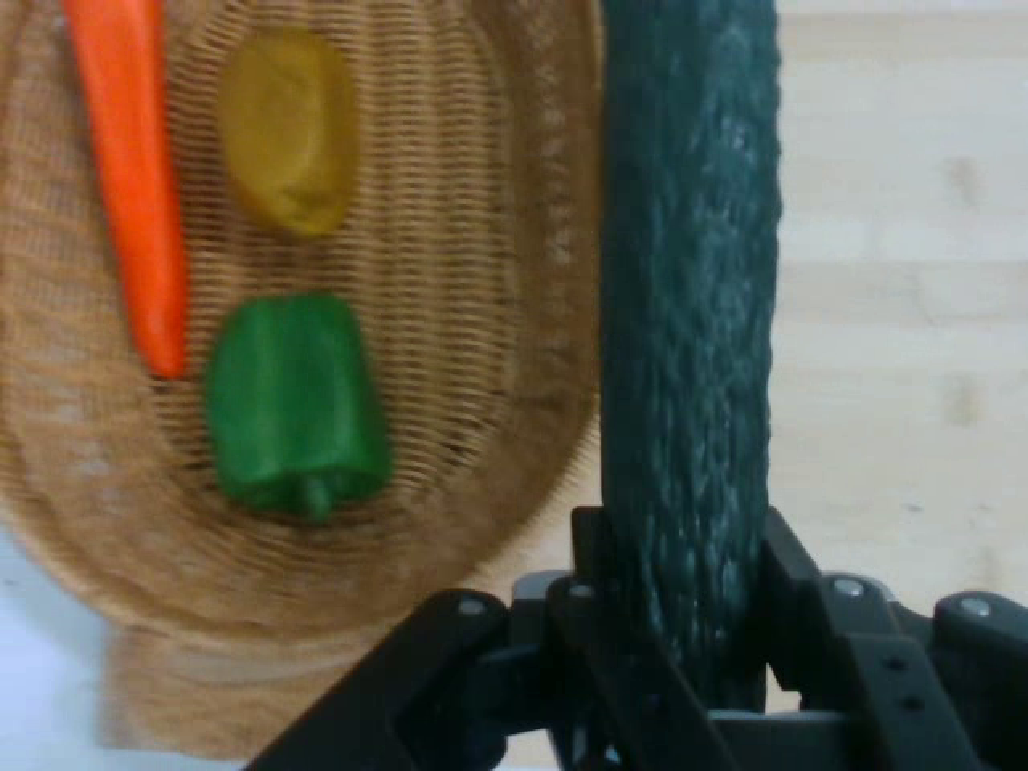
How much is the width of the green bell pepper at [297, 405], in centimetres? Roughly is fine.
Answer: about 7 centimetres
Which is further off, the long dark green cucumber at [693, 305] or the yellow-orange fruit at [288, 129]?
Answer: the yellow-orange fruit
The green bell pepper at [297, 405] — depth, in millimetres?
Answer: about 366 millimetres
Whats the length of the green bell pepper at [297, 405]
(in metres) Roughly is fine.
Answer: about 0.09 metres
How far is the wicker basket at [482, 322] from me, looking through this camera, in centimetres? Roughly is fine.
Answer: about 43 centimetres
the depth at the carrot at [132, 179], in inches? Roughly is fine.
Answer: about 16 inches
